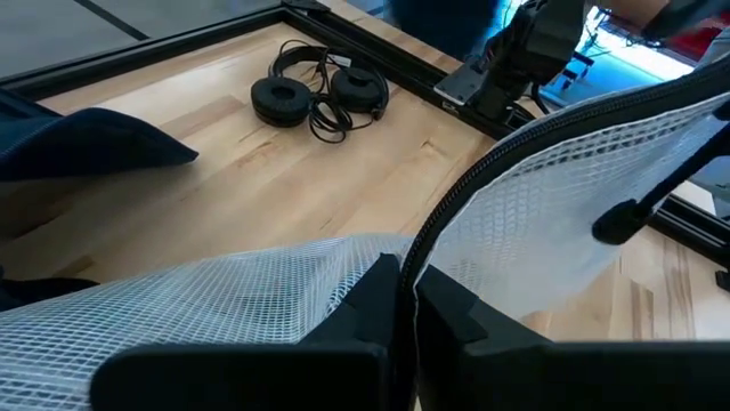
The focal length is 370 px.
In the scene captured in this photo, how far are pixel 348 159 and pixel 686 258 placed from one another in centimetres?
44.1

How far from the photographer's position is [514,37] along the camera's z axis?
44.2 centimetres

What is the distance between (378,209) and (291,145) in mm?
124

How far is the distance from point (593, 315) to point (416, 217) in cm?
19.9

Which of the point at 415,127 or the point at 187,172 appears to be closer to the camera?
the point at 187,172

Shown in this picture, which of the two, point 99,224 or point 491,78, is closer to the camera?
point 99,224

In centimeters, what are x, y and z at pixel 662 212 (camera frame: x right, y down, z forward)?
(39.1, 0.5, 48.5)

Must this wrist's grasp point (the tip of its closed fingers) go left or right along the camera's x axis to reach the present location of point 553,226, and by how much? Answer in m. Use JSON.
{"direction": "right", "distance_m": 0.054}

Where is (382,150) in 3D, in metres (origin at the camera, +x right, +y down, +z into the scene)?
(0.018, -0.072, 0.452)

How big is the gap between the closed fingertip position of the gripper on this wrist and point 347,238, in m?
0.232

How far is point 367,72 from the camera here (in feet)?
1.685

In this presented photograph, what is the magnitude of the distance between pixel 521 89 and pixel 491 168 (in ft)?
1.546

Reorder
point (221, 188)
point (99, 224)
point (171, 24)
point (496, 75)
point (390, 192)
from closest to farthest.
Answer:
point (99, 224) → point (221, 188) → point (390, 192) → point (496, 75) → point (171, 24)

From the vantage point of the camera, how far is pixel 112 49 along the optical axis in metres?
0.423

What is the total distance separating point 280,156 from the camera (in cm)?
39.9

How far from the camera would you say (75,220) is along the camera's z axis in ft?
0.956

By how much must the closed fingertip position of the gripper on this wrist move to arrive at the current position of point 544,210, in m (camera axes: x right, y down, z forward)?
(0.047, -0.018, 0.009)

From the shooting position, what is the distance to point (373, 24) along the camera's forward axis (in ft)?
2.235

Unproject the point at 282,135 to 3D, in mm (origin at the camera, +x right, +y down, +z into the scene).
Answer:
(-98, -84, 423)

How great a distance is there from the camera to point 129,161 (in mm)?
325

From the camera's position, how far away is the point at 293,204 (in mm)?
359

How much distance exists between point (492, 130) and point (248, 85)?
0.338 m

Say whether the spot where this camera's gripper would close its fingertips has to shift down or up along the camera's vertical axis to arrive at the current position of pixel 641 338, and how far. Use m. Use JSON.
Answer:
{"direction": "down", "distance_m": 0.108}

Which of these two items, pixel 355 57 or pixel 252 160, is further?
pixel 355 57

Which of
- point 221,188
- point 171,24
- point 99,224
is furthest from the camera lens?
point 171,24

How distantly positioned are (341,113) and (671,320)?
433 millimetres

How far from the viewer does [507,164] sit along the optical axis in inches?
3.35
